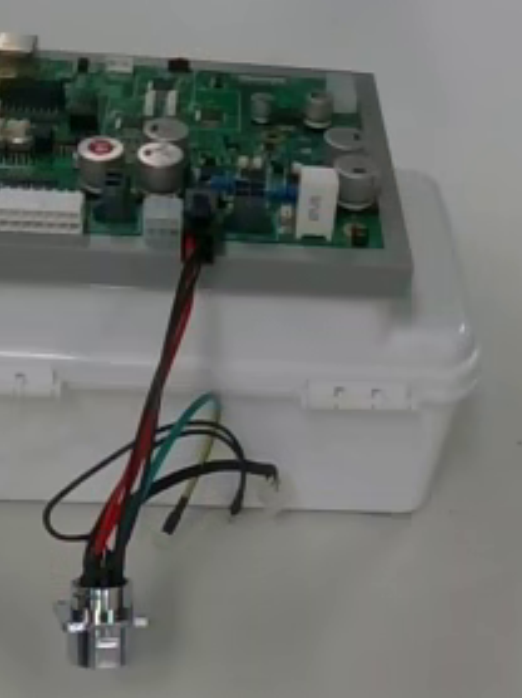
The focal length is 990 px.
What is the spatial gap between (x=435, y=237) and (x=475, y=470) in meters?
0.126

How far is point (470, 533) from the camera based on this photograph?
1.550 ft

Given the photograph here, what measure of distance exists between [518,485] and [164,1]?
613 millimetres

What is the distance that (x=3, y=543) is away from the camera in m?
0.448

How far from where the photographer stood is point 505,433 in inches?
20.97

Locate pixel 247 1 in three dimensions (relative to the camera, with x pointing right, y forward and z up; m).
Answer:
(-0.010, 0.955, 0.307)

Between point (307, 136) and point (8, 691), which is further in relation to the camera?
point (307, 136)

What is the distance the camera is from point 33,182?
0.409m

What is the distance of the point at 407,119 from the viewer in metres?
0.806

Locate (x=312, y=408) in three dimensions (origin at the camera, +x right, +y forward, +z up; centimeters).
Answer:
(2.1, 41.0, -2.5)

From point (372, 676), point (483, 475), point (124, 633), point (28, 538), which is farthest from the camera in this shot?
point (483, 475)

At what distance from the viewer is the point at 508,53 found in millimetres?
924

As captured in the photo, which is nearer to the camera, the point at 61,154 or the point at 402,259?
the point at 402,259

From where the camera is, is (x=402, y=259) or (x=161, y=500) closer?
(x=402, y=259)

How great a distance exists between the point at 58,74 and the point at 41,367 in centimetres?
15.1

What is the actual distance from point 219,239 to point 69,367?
0.080 metres

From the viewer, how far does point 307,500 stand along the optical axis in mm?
461

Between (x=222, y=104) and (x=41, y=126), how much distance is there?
0.080 metres

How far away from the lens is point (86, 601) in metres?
0.361

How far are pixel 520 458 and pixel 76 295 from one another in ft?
0.838

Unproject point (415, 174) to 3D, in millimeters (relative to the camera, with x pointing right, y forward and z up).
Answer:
(76, 500, 83)

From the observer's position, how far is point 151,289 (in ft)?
1.275

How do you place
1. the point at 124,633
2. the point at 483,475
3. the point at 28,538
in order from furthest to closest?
the point at 483,475, the point at 28,538, the point at 124,633
